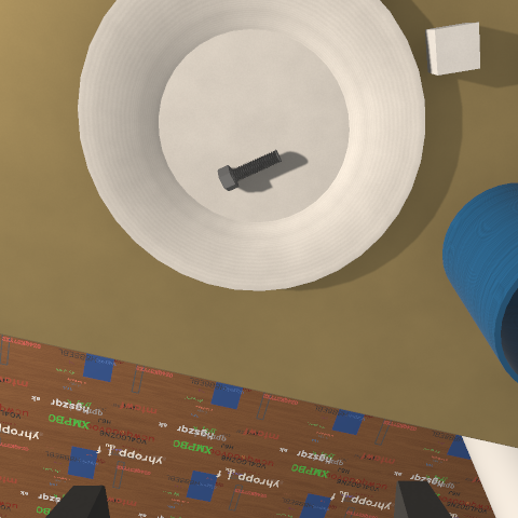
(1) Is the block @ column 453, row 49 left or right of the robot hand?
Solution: right
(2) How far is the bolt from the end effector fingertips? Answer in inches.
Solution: 8.4
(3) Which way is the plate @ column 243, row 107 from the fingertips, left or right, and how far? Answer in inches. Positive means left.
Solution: 0.6
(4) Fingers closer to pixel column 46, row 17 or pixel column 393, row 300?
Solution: pixel column 393, row 300
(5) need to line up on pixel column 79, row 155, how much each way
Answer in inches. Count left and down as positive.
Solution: [4.5, -1.8]
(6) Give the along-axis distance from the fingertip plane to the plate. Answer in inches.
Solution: 8.5
